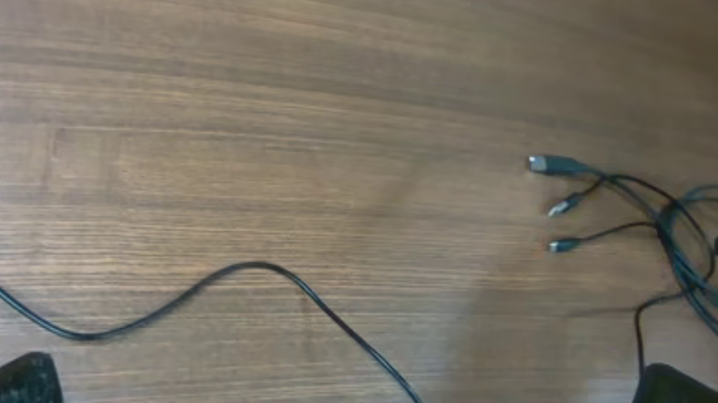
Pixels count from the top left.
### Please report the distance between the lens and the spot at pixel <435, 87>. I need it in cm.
50 centimetres.

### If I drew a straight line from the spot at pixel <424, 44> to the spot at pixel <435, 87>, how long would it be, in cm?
4 centimetres.

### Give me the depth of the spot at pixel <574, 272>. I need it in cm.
47 centimetres.

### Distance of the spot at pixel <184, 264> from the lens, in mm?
361 millimetres.

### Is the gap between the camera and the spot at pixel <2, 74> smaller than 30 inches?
Yes.

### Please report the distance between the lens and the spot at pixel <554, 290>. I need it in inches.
18 inches.

